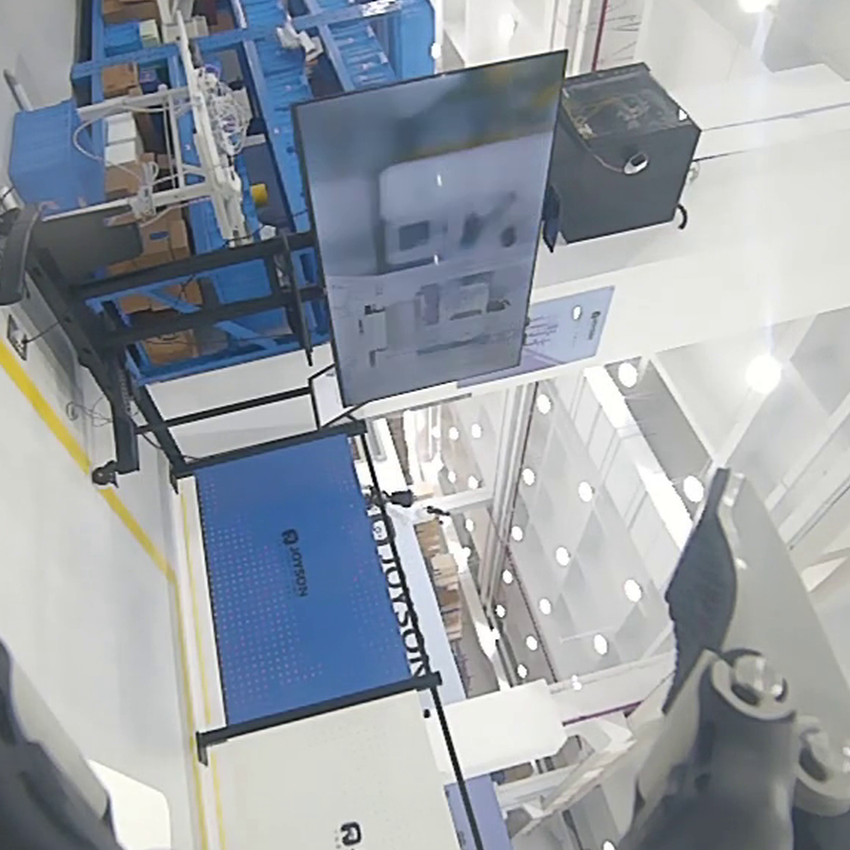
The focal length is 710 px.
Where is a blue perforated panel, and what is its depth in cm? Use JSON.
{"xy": [291, 576], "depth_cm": 368.9}
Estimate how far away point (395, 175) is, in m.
2.30
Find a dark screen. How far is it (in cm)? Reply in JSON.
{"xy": [423, 232], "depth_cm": 252.7}
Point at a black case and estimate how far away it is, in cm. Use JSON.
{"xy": [628, 153], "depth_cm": 318.0}
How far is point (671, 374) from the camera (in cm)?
591.9
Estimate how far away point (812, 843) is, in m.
0.08
